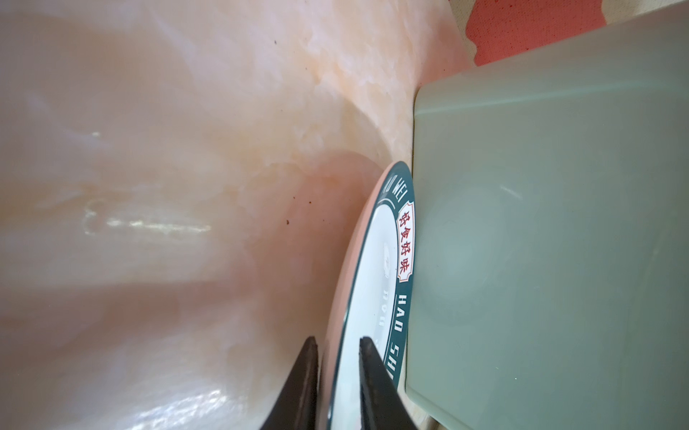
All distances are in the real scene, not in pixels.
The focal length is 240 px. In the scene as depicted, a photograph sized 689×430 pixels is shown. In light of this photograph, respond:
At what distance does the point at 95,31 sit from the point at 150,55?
0.041 feet

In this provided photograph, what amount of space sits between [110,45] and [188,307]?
0.273 ft

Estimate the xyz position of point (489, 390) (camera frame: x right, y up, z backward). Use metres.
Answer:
(0.121, -0.135, -0.193)

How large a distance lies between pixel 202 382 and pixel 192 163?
0.083 m

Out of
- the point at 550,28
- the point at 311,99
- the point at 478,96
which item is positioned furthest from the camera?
the point at 550,28

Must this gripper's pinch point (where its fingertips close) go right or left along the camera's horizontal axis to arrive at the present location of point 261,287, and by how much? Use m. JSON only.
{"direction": "left", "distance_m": 0.036}

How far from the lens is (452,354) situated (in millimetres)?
213

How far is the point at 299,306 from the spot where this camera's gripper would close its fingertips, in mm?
46

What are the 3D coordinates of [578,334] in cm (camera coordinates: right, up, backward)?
(14.9, -7.2, -15.0)

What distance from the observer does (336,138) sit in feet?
0.471

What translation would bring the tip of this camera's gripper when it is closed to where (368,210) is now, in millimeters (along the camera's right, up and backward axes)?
(12, 51, -2)

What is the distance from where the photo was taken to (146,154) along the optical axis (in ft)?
0.257

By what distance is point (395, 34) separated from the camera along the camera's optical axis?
0.592 ft

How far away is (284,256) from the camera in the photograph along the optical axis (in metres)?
0.123

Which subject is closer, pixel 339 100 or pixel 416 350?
pixel 339 100

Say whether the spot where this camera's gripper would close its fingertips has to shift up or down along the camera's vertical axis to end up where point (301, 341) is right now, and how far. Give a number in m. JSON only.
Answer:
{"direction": "down", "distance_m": 0.019}

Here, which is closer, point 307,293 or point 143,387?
point 143,387

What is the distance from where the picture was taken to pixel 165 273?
3.36 inches

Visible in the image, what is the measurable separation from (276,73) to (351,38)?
0.063 metres

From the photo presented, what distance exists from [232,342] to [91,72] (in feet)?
0.334

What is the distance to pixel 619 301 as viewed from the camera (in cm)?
13.6

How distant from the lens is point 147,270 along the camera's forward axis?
0.081 m

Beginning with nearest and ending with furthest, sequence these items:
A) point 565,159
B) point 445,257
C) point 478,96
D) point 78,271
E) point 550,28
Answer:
point 78,271 < point 565,159 < point 478,96 < point 445,257 < point 550,28

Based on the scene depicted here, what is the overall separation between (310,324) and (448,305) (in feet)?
0.432

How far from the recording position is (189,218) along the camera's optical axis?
8.9 centimetres

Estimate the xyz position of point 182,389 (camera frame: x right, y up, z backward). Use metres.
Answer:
(-0.061, -0.065, -0.093)

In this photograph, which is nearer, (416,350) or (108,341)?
(108,341)
